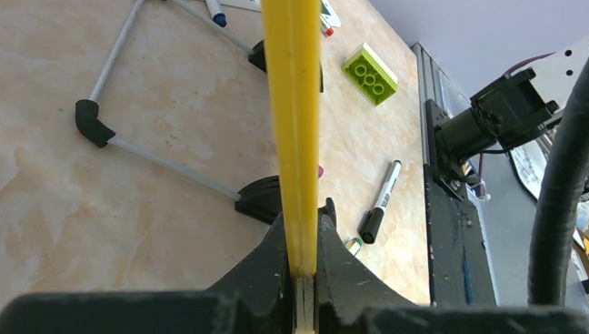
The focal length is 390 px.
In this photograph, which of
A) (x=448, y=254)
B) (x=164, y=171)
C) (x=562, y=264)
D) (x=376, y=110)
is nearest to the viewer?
(x=562, y=264)

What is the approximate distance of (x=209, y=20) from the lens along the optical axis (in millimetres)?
323

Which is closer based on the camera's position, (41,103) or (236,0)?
(41,103)

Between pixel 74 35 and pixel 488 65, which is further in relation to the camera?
pixel 488 65

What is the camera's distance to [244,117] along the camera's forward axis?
0.297 m

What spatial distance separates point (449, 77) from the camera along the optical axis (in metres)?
0.835

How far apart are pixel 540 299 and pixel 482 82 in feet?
2.763

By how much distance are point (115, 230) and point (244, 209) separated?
79mm

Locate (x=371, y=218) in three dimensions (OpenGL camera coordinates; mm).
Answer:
(66, -45, -337)

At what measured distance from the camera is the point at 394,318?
0.038 m

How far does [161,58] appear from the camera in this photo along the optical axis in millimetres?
267

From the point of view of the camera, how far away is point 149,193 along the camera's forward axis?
0.211 m

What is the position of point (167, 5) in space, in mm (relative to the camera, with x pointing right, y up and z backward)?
(-97, 123, -302)

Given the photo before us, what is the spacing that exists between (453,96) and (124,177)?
0.716 m

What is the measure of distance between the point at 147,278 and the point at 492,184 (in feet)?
2.064

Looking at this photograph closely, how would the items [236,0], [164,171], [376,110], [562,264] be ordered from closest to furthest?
[562,264] < [164,171] < [236,0] < [376,110]

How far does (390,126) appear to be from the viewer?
19.26 inches

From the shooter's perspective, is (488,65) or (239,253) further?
(488,65)

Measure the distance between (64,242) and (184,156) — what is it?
0.086 meters

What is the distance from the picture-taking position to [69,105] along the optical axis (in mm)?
204

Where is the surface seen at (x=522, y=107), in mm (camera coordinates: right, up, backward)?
(277, 72, -469)

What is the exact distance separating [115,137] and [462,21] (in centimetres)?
74.1

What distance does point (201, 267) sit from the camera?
0.209 metres
